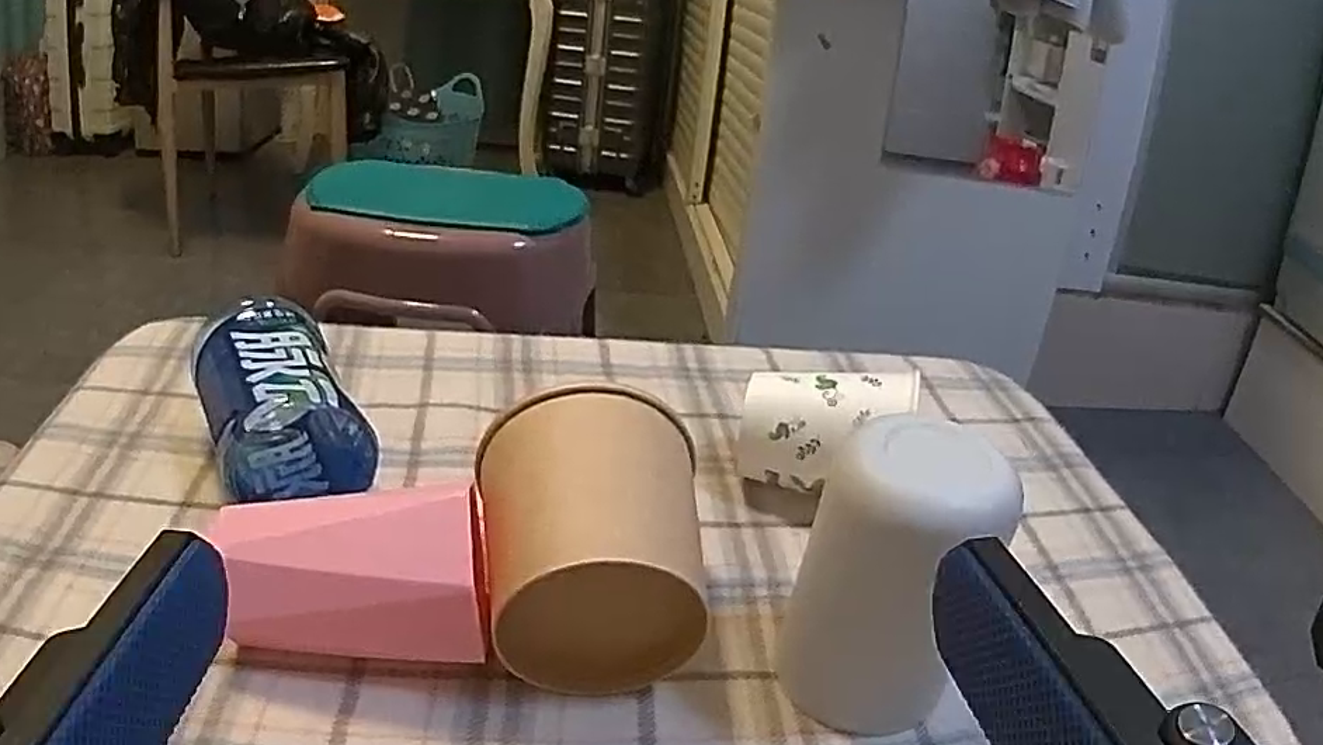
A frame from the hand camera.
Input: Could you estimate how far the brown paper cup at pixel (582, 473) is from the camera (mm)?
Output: 295 mm.
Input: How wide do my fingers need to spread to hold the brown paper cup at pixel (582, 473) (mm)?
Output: 74 mm.
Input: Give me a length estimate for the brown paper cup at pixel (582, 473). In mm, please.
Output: 116 mm.
